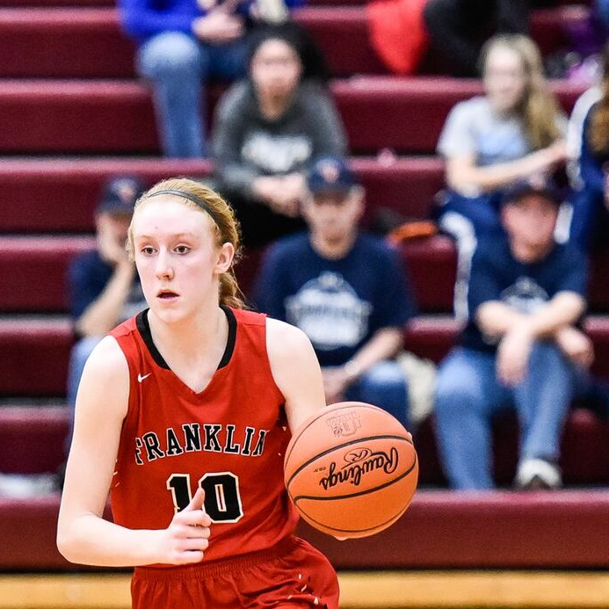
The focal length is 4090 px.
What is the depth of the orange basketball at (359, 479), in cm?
726.2
